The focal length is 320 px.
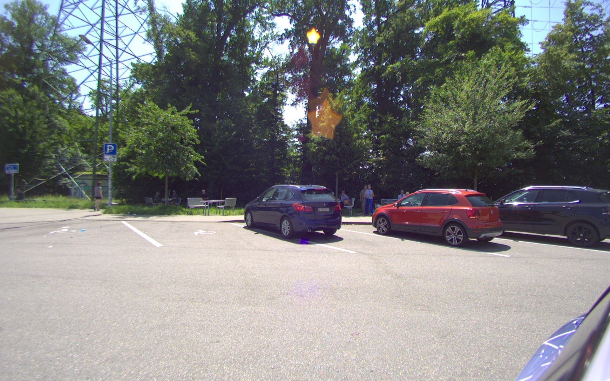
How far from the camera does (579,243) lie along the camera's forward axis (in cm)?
848

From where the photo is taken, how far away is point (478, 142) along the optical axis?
16.3 meters

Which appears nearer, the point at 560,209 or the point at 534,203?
the point at 560,209

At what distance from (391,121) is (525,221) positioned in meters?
16.9

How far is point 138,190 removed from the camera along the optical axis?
30.2m

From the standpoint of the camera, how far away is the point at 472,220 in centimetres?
801

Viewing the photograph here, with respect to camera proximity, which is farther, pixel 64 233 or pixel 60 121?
pixel 60 121

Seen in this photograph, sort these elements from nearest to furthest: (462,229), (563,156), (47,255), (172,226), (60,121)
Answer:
(47,255)
(462,229)
(172,226)
(563,156)
(60,121)

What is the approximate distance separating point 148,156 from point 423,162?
1625 cm

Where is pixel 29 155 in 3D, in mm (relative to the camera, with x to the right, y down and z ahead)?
(-22998, -2529, 26730)

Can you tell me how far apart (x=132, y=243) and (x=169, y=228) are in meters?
2.92

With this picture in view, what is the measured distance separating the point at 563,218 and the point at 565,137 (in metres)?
14.3

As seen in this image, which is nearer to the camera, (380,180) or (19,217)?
(19,217)

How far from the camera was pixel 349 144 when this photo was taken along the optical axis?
17703mm

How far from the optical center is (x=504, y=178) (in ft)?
68.7

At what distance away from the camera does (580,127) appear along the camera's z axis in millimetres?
19759

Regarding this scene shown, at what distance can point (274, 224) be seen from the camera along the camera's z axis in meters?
9.93

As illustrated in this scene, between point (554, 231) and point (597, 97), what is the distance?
21.7 meters

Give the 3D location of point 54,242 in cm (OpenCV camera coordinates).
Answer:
(-644, 139, 825)

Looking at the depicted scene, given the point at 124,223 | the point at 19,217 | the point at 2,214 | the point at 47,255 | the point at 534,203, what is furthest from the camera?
the point at 2,214

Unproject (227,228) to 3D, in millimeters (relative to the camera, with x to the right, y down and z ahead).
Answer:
(-2632, 1435, 11346)

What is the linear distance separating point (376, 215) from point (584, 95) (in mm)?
21585

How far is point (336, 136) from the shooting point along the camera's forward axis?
1791 centimetres
